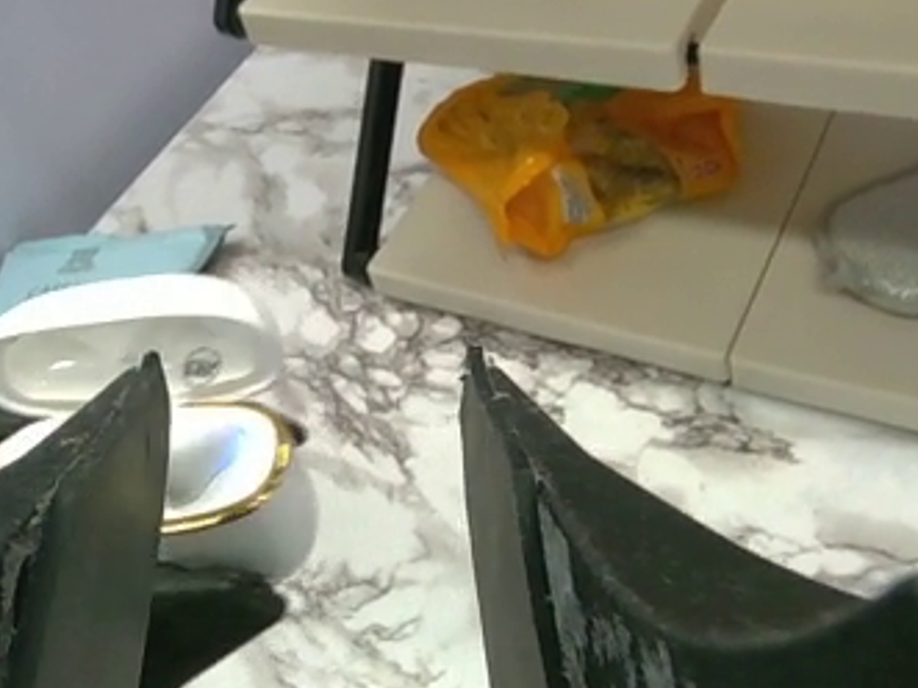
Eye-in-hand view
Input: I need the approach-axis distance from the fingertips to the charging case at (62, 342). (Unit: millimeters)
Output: 21 mm.
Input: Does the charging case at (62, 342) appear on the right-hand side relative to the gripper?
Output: No.
